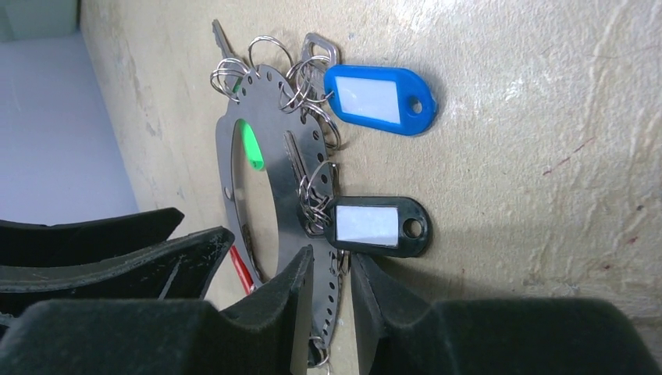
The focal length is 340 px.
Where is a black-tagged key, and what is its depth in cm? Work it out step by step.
Location: (380, 226)
Edges: (377, 197), (377, 254)
Apparent size = 254 − 197 = 57 px
True size ≈ 2.2 cm
Distance from the camera = focal length × true size / apparent size = 340 × 2.2 / 57 = 13.1 cm
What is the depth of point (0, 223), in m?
0.189
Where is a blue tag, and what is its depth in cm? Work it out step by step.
Location: (382, 101)
Edges: (378, 129), (382, 67)
Apparent size = √((382 − 378)² + (129 − 67)²) = 62 px
True size ≈ 2.0 cm
Distance from the camera = focal length × true size / apparent size = 340 × 2.0 / 62 = 11.0 cm
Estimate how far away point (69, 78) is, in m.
0.602
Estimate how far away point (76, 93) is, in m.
0.608
